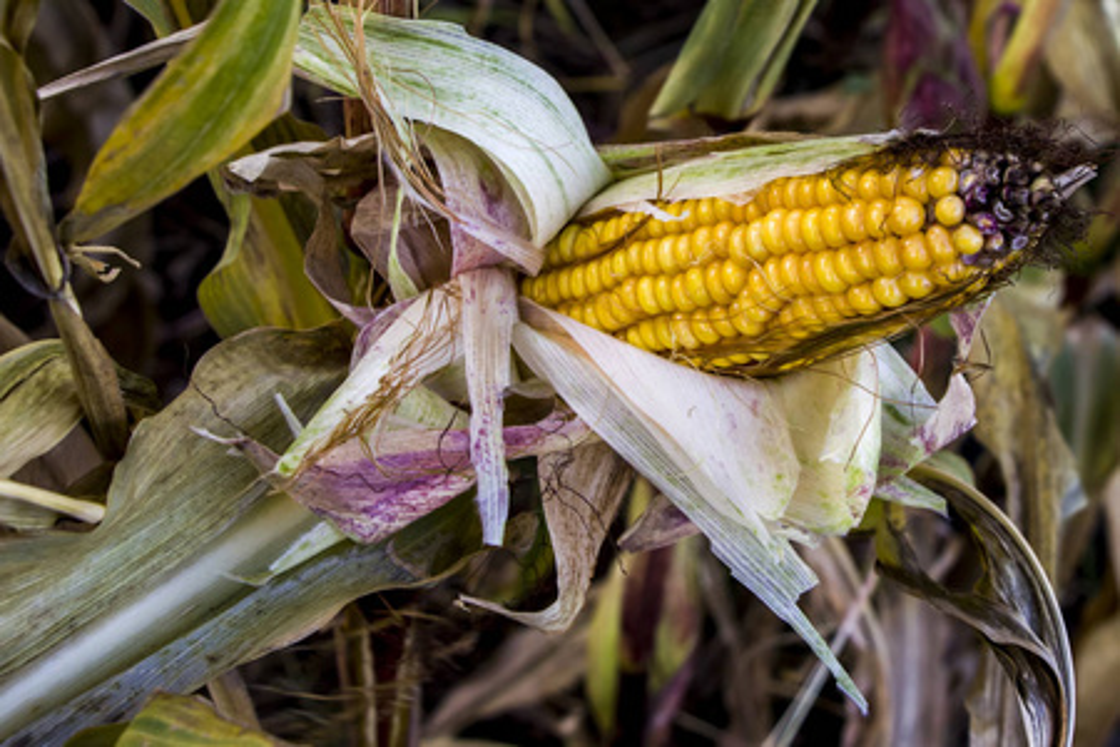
Question: Actual length of the corn cob at pixel (807, 257), please. Roughly is fine.
Answer: Roughly 159 mm at its longest.

Question: I'd like to know the width of the dried husk leaf at pixel (688, 449). Roughly is fine.
Answer: That'd be about 41 mm.

Question: Would the corn cob at pixel (807, 257) make it through a 30 mm-wide passage? Reply YES or NO.
Answer: NO

Question: Looking at the green corn leaf at pixel (260, 275), how wide is it? Roughly is fine.
Answer: I'd say 46 mm.

